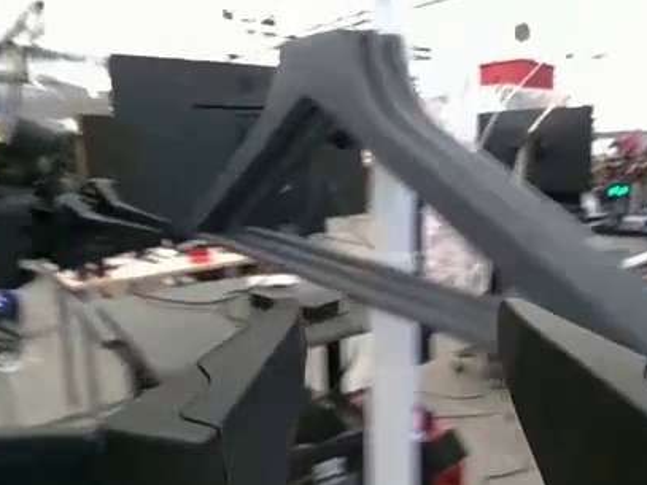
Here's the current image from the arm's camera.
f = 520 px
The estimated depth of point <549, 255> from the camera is 22 cm.
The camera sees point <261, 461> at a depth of 7 cm.
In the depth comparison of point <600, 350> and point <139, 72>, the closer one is point <600, 350>.
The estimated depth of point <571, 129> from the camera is 238 cm.
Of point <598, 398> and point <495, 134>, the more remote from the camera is point <495, 134>.
